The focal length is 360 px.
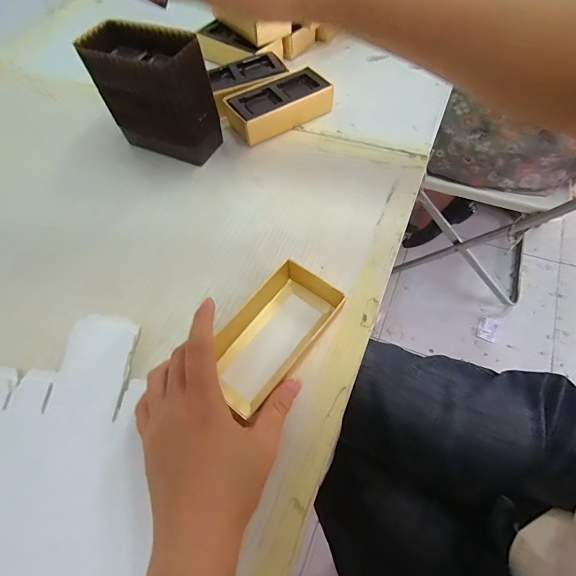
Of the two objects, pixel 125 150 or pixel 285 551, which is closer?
pixel 285 551

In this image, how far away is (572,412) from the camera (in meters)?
0.403

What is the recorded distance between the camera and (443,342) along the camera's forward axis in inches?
40.20

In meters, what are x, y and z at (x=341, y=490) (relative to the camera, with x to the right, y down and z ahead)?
(0.064, 0.243, 0.428)

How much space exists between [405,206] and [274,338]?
0.601 ft

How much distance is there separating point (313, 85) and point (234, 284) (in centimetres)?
26.2

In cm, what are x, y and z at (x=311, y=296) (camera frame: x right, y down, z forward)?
(2.0, 0.8, 30.3)

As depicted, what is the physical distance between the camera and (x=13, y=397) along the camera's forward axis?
0.270 metres

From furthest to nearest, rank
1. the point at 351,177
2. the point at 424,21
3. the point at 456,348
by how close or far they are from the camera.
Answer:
the point at 456,348 → the point at 351,177 → the point at 424,21

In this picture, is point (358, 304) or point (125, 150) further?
point (125, 150)

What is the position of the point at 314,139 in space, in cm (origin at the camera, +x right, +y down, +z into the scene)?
(3.0, -17.0, 40.8)

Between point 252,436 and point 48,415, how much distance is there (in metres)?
0.161

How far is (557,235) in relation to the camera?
1.129 m

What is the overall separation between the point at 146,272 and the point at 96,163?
169mm

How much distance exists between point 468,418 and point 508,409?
0.053m

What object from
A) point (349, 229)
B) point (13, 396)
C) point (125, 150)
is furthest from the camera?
point (125, 150)

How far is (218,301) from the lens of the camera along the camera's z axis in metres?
0.311

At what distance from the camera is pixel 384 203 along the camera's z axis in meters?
0.355

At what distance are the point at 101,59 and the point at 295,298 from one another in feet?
0.928

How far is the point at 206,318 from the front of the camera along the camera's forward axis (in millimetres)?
233

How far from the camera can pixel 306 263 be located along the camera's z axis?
0.325 metres

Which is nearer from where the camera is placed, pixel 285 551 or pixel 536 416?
pixel 285 551

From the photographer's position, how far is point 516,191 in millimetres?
735
